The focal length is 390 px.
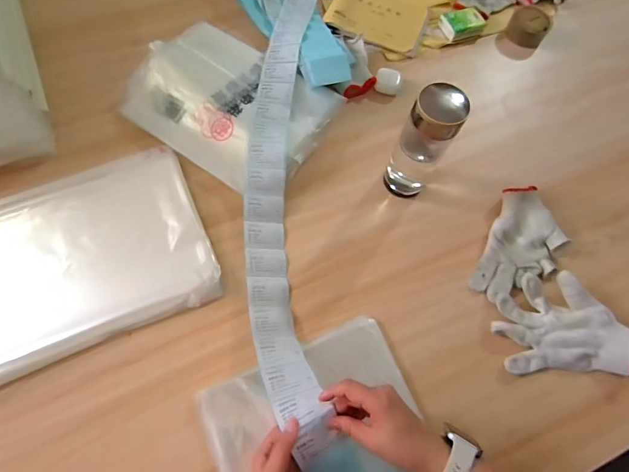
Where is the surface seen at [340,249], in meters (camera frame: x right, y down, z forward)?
(0.038, 0.019, 0.581)

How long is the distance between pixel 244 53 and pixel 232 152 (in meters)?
0.199

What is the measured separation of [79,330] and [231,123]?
1.199 feet

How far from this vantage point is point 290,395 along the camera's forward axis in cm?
44.6

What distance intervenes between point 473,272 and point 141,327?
47.0 centimetres

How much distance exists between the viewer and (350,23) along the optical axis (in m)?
0.713

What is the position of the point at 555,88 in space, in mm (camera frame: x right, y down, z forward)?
(423, -261, 674)

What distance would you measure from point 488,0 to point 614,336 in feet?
2.123

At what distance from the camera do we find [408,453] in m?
0.384

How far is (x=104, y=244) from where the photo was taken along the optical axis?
55.5 centimetres

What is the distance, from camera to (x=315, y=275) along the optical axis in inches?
22.20

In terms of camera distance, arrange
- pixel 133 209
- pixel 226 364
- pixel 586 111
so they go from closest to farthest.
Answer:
pixel 226 364, pixel 133 209, pixel 586 111

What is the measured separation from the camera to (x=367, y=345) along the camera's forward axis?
1.694 ft

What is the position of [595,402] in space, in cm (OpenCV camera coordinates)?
(35.5, 21.0, 50.5)

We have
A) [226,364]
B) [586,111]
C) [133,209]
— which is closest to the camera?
[226,364]

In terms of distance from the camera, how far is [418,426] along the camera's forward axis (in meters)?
0.398

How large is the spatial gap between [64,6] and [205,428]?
773mm

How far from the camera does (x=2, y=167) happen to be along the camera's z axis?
1.934 feet

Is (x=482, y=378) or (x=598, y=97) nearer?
(x=482, y=378)

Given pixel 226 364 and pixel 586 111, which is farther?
pixel 586 111

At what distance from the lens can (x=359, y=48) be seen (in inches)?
26.95

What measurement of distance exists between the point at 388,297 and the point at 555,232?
0.265m

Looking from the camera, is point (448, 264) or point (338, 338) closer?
point (338, 338)
